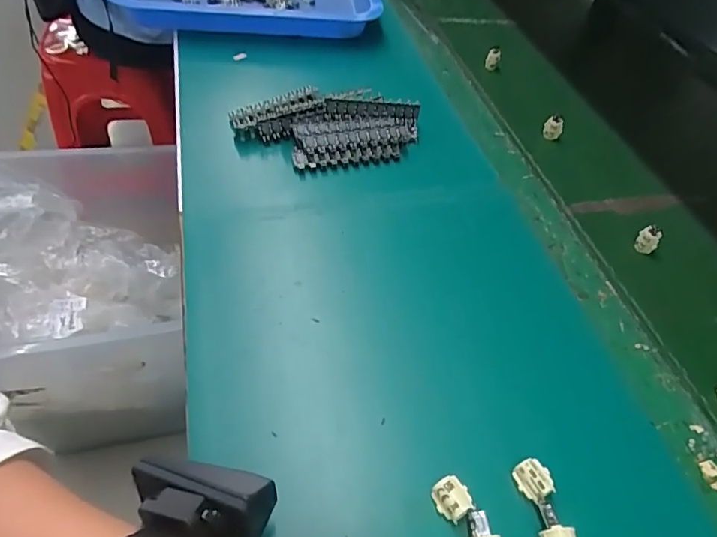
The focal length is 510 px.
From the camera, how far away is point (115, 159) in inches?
42.96

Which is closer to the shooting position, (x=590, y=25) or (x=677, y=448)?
(x=677, y=448)

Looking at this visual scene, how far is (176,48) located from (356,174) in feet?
1.153

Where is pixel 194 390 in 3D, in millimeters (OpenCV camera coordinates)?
(-126, 94, 396)

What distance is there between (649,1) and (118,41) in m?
1.495

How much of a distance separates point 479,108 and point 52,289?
778mm

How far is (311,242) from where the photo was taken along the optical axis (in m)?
0.442

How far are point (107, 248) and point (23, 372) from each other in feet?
0.728

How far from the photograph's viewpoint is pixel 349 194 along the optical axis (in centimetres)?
48.0

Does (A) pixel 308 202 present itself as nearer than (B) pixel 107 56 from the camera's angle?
Yes

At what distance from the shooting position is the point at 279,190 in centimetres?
48.8

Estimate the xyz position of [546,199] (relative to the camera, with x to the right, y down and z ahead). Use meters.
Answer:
(0.187, -0.068, 0.501)

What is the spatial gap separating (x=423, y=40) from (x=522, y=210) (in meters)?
0.340

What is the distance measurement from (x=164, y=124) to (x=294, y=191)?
113.4 centimetres

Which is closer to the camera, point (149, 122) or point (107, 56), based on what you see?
point (107, 56)

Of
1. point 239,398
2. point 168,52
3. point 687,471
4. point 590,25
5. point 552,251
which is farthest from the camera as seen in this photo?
point 168,52

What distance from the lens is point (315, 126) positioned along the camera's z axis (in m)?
0.509

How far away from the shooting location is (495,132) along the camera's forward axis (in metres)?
0.575

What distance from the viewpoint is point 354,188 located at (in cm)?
48.8

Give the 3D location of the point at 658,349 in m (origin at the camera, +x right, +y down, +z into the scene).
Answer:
(0.235, 0.063, 0.393)

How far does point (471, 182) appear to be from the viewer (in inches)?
19.40

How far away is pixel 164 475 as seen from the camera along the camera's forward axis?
26.2cm

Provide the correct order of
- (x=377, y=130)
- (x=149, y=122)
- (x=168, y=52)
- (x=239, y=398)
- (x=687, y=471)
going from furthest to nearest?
(x=149, y=122) → (x=168, y=52) → (x=377, y=130) → (x=239, y=398) → (x=687, y=471)
